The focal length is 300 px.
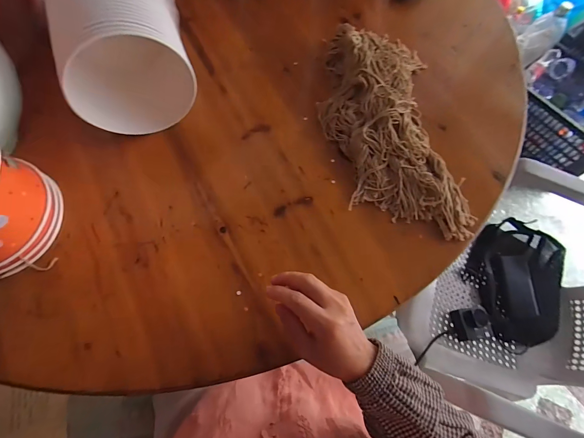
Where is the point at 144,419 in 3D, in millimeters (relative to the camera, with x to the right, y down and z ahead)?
(-274, 371, 561)

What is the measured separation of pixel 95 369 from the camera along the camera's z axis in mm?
354

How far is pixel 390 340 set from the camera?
649 mm

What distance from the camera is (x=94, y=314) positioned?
37.8cm

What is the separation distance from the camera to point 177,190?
17.92 inches

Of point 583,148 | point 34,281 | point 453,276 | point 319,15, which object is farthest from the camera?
point 583,148

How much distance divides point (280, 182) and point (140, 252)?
0.219 metres

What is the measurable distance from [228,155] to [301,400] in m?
0.379

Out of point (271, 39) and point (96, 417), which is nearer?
point (271, 39)

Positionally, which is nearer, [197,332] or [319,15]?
[197,332]

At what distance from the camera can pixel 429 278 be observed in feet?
1.370

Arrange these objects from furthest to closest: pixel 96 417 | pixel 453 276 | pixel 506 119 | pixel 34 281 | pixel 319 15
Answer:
pixel 96 417
pixel 453 276
pixel 319 15
pixel 506 119
pixel 34 281

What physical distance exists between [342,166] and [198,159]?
226 mm

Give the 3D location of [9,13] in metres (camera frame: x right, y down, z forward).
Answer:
(-0.439, -0.319, 0.471)

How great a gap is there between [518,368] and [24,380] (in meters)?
0.922

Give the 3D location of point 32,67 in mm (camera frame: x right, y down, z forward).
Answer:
(-435, -254, 509)

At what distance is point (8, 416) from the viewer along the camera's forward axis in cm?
74.4

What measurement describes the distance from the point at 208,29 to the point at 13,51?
0.322 metres

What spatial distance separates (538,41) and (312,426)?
1595 millimetres

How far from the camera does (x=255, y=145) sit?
48.4cm

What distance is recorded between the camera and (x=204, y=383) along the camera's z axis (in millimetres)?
357

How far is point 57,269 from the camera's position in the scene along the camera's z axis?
400mm

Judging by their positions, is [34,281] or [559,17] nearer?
[34,281]
